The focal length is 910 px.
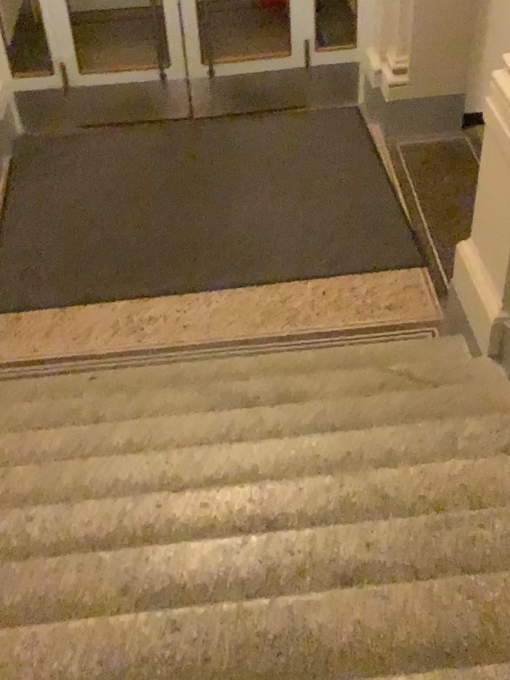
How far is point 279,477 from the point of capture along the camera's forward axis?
10.4ft

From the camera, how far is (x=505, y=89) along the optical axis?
358 cm

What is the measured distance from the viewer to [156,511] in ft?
9.88

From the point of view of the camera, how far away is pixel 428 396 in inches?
148

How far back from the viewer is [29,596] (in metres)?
2.57

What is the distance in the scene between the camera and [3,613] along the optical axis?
8.22 ft

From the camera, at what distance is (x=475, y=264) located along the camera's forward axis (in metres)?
4.30

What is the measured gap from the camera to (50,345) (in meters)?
4.74

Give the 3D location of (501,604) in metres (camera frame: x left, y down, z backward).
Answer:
(-0.63, 0.67, -2.32)

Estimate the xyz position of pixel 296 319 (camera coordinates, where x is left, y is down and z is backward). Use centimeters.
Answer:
(-22, -11, -485)

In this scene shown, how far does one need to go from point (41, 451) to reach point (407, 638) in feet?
5.91

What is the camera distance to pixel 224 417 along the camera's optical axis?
3.76 metres

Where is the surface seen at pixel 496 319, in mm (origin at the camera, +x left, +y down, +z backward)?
(-1098, -93, -4129)
